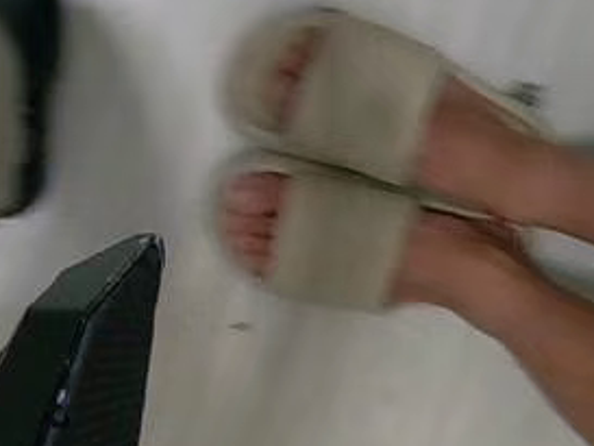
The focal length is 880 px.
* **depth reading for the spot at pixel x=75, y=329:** 87 millimeters
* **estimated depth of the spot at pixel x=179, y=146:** 647 millimeters
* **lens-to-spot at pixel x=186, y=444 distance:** 716 millimeters
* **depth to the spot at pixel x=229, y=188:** 655 millimeters
